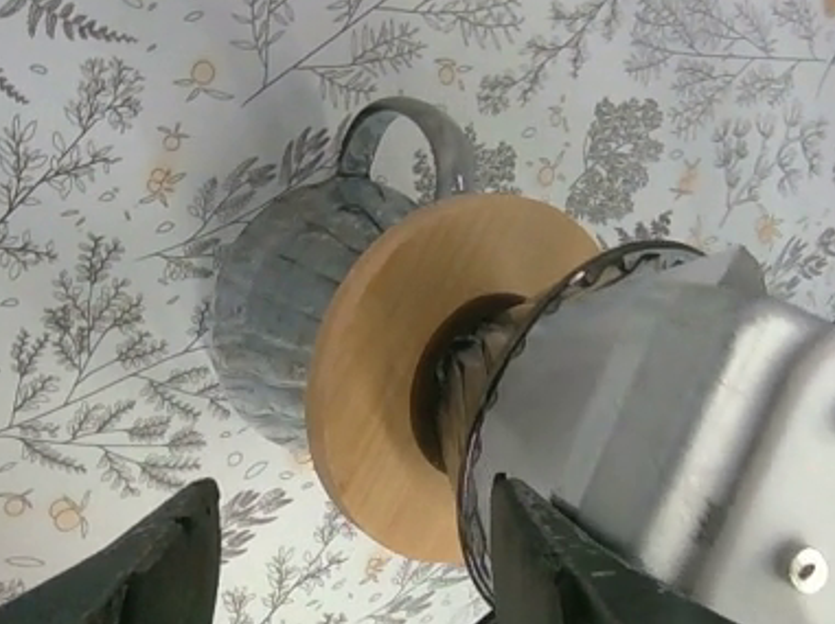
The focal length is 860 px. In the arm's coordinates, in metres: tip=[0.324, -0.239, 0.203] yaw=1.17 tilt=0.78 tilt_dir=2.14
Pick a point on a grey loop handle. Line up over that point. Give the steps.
Grey loop handle: at (358, 143)
Where the gripper would land: (95, 327)
Error right in the image: about 0.108 m
Error up in the image: about 0.066 m
Image right, in the arm's axes = (cos(yaw), sin(yaw)) = (cos(1.17), sin(1.17)) = (0.390, 0.921)
Image up, in the arm's axes = (-sin(yaw), cos(yaw)) = (-0.921, 0.390)
Move = error right * image right + error up * image up = 0.108 * (0.390, 0.921) + 0.066 * (-0.921, 0.390) = (-0.019, 0.125) m
Target = tip + move = (0.324, -0.239) + (-0.019, 0.125) = (0.305, -0.114) m
Distance to move = sqrt((-0.019)^2 + 0.125^2) = 0.126 m
Lined up to begin with (within 0.02 m)? 0.126 >= 0.02, so no
